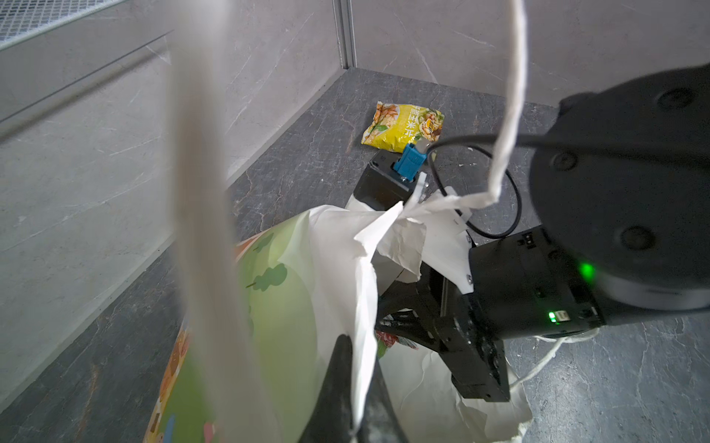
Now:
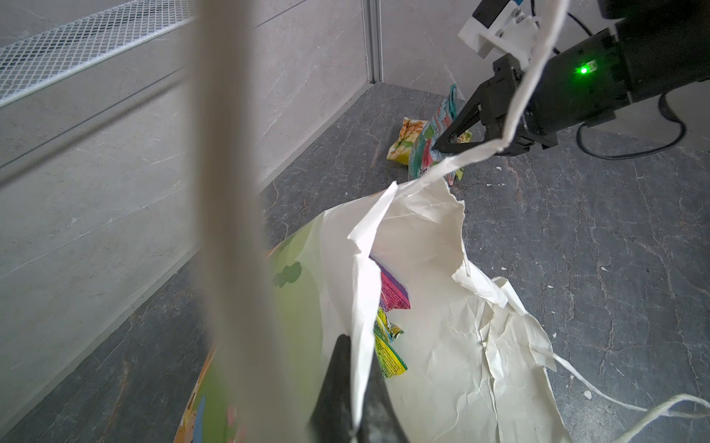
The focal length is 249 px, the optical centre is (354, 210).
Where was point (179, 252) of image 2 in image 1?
[148, 249]
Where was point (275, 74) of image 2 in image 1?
[241, 58]
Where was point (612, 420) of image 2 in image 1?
[572, 374]
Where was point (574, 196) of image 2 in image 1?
hidden
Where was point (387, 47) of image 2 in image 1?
[359, 30]
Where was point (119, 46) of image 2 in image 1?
[54, 20]
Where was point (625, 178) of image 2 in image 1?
hidden
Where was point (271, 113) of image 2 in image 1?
[240, 100]
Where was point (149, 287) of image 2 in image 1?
[116, 286]
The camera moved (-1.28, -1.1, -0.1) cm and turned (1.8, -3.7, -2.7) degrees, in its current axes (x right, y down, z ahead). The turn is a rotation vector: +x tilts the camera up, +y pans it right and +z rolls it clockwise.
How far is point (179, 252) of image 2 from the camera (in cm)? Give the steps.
Same point in image 1: (148, 249)
Lens distortion: small
With the camera's turn undone = (148, 249) rotated by (-1.8, 3.7, 2.7) degrees = (171, 246)
Parallax in x = 171 - 179 = -8 px, too small to triangulate
Depth by eye ~ 44.4 cm
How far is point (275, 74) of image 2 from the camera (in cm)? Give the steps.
Same point in image 1: (241, 58)
Lens distortion: small, but non-square pixels can throw off triangulation
Depth by eye ~ 48.7 cm
